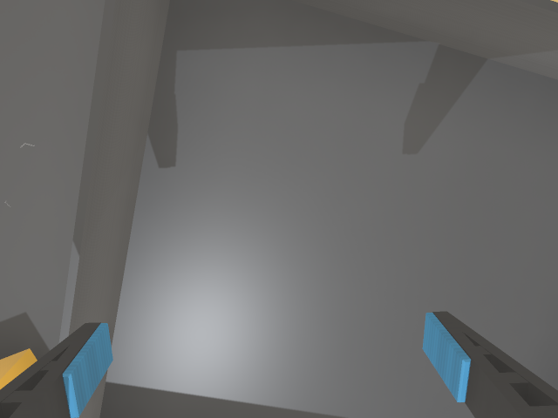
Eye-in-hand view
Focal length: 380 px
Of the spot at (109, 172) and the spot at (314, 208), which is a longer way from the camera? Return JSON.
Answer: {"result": "spot at (314, 208)"}
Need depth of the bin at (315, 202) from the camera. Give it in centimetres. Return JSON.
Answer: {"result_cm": 18.1}
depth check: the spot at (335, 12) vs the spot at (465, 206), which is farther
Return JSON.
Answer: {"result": "spot at (465, 206)"}
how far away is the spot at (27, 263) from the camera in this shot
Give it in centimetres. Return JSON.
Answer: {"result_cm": 18.0}
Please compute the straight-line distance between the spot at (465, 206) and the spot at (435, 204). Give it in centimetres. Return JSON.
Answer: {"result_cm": 1.5}
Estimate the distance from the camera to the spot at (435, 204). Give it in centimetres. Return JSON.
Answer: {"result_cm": 18.6}
